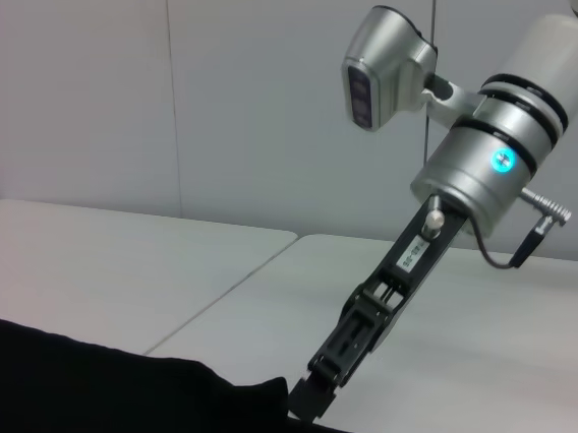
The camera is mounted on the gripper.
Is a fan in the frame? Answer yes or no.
No
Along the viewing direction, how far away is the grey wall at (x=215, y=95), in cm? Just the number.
90
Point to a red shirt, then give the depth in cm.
Not in this picture
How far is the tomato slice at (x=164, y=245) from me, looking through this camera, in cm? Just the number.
No tomato slice visible
